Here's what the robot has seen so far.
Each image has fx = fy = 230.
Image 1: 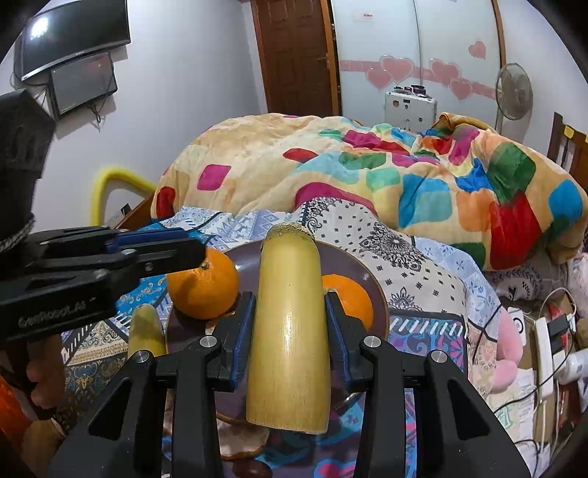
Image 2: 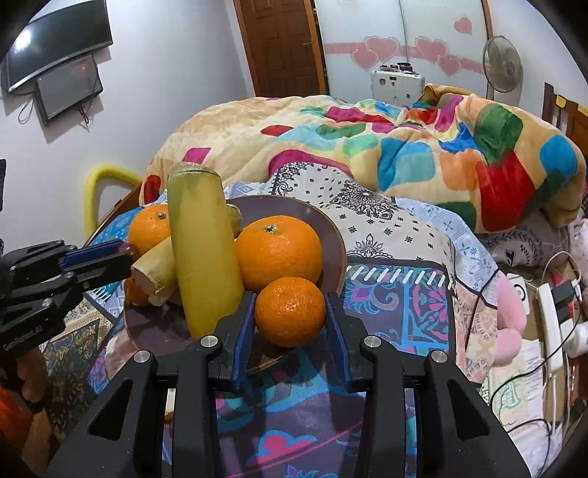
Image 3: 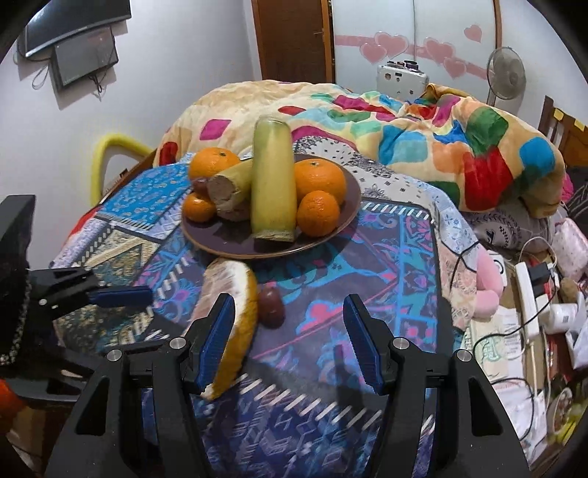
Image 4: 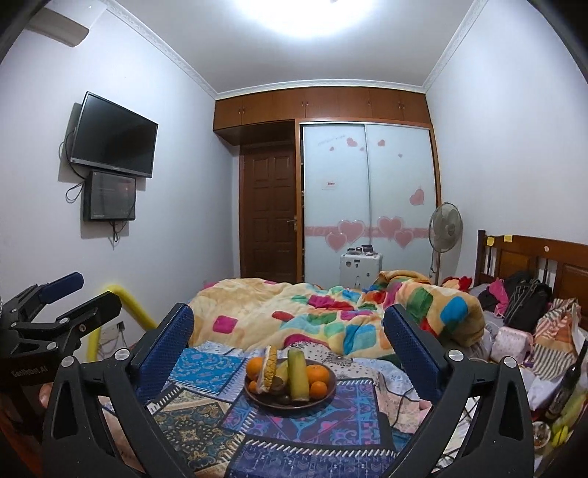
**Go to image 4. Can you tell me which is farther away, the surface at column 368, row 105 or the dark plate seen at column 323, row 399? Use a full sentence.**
As for the surface at column 368, row 105 and the dark plate seen at column 323, row 399, the farther away is the surface at column 368, row 105.

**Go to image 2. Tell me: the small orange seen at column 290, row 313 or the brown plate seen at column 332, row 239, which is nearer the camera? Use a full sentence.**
Of the small orange seen at column 290, row 313 and the brown plate seen at column 332, row 239, the one in front from the camera's view is the small orange.

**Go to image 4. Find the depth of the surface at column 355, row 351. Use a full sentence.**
In camera coordinates, the surface at column 355, row 351 has a depth of 66.5 cm.

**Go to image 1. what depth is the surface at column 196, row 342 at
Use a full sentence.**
The distance from the camera to the surface at column 196, row 342 is 7.3 cm.

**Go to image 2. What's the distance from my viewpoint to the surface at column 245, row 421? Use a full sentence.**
From the look of it, the surface at column 245, row 421 is 10.2 cm from the camera.

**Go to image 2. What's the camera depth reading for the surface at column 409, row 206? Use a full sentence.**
Looking through the camera, the surface at column 409, row 206 is about 32.7 cm away.

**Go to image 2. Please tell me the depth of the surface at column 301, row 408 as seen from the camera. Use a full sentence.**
Looking through the camera, the surface at column 301, row 408 is about 10.5 cm away.

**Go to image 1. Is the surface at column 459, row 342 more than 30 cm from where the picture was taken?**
no

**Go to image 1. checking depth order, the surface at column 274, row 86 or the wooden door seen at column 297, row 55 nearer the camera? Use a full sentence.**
Looking at the surface at column 274, row 86 and the wooden door seen at column 297, row 55, the camera sits closer to the wooden door seen at column 297, row 55.

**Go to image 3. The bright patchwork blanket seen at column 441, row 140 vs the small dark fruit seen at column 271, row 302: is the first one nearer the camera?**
no

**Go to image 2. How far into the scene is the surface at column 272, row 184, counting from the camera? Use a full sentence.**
The scene depth at the surface at column 272, row 184 is 35.3 cm.

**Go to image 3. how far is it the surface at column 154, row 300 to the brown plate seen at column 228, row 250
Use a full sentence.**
The distance from the surface at column 154, row 300 to the brown plate seen at column 228, row 250 is 8.4 cm.

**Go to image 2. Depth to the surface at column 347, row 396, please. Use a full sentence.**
From where the picture was taken, the surface at column 347, row 396 is about 10.5 cm away.

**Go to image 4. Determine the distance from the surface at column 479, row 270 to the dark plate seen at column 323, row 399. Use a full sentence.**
Going straight from the surface at column 479, row 270 to the dark plate seen at column 323, row 399 covers 164.2 cm.

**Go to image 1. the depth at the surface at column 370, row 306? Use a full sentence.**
The range from the camera to the surface at column 370, row 306 is 14.8 cm.

